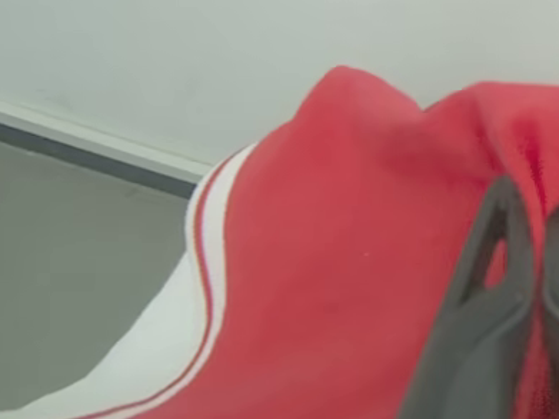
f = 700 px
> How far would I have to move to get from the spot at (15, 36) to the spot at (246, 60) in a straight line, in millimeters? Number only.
251
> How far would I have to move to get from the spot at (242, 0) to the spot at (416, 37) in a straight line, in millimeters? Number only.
150
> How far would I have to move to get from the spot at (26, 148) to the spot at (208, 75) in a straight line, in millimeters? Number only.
356
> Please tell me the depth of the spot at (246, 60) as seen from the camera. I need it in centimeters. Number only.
64.3
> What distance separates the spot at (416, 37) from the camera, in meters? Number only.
0.541
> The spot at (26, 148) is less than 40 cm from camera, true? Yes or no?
No.
